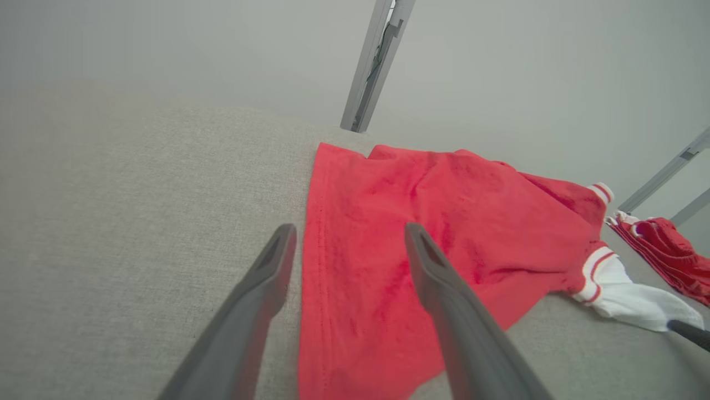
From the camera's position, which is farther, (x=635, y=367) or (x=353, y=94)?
(x=353, y=94)

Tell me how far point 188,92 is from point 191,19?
0.518ft

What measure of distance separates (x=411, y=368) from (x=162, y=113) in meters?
0.346

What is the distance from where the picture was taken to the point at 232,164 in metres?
0.261

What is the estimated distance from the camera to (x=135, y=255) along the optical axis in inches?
6.60

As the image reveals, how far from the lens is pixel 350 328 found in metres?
0.166

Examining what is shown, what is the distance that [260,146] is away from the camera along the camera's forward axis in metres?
0.301

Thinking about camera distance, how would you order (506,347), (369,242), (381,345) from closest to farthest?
1. (506,347)
2. (381,345)
3. (369,242)

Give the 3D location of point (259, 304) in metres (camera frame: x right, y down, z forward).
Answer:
(-0.024, 0.029, 0.072)

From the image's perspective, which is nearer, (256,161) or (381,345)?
(381,345)

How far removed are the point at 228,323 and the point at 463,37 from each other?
69.9 centimetres

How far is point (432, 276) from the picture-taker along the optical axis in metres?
0.078

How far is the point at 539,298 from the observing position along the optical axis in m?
0.221

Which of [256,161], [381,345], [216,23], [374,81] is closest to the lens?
[381,345]

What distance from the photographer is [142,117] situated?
0.939 ft

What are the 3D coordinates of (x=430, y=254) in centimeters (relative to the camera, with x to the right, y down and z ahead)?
(2.5, 2.0, 8.8)

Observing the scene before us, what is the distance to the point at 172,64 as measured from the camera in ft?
1.940

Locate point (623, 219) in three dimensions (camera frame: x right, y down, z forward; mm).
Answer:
(437, 43, 427)

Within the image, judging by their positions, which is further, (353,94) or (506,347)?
(353,94)

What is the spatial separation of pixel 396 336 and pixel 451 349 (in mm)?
116

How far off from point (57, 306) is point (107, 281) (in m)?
0.024

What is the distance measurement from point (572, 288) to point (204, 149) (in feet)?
1.194

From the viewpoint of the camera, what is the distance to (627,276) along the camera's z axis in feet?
0.978
